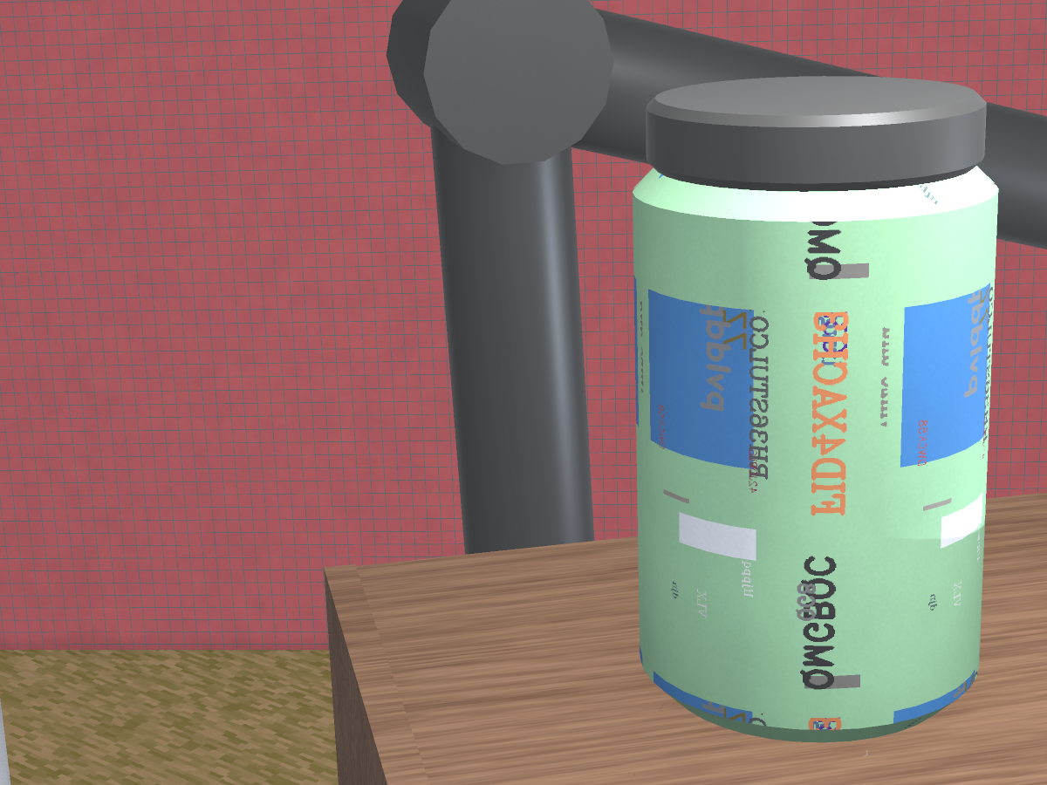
how far between the spot at pixel (263, 312) and the jar at (813, 400)
a) 565 cm
b) 352 cm

b) 352 cm

Can you see whether the spot at pixel (336, 337) or the jar at (813, 400) is farther from the camera?
a) the spot at pixel (336, 337)
b) the jar at (813, 400)

a) the spot at pixel (336, 337)

distance camera the spot at pixel (563, 568)
a) 49 cm
b) 102 cm

a) 49 cm

How far does the spot at pixel (263, 312) lie from the point of view of this shot?
a) 103 cm
b) 53 cm
c) 383 cm
d) 198 cm

c) 383 cm

Depth difference? the spot at pixel (988, 535) vs. the spot at pixel (979, 250).
a) 4 cm
b) 14 cm
c) 8 cm

b) 14 cm

Find which of the spot at pixel (1009, 215) and the spot at pixel (253, 314) lies farther from the camera.
a) the spot at pixel (253, 314)
b) the spot at pixel (1009, 215)

a) the spot at pixel (253, 314)

